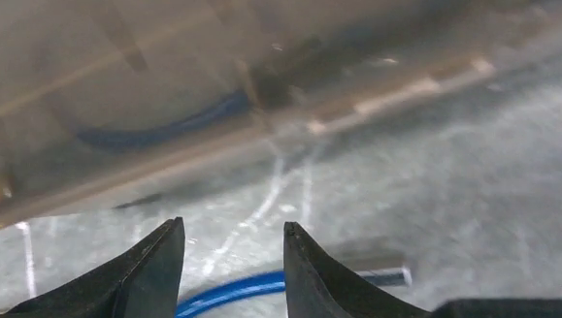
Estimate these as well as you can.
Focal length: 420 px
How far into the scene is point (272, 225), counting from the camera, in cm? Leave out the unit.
26.9

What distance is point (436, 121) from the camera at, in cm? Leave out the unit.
26.1

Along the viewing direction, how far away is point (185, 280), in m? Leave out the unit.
0.274

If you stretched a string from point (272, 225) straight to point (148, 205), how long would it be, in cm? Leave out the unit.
8.9

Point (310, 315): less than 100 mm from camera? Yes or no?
yes

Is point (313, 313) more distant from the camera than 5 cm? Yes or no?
yes

